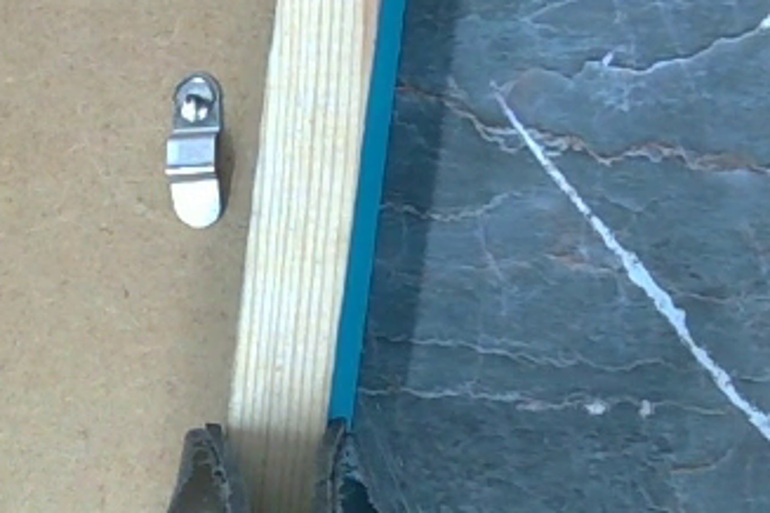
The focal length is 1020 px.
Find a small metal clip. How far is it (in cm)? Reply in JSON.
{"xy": [196, 100], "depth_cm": 15.6}
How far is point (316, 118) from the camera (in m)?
0.143
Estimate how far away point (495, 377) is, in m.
0.155
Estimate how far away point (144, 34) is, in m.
0.158
